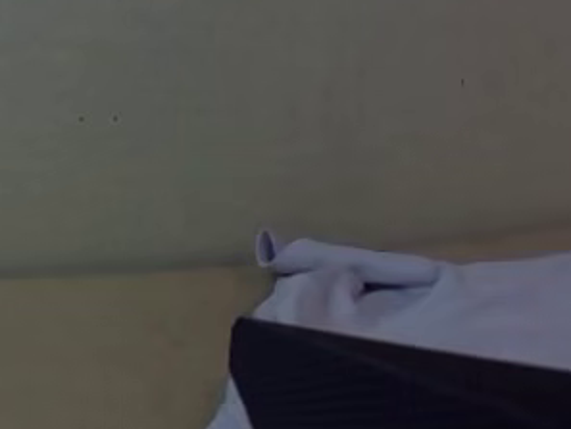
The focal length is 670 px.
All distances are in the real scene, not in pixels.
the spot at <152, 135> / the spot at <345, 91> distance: 18 centimetres
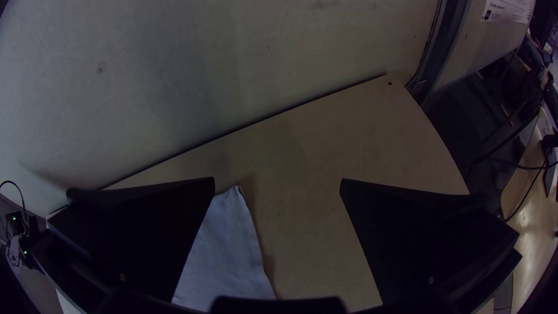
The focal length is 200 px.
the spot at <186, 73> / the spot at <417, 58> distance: 40 centimetres
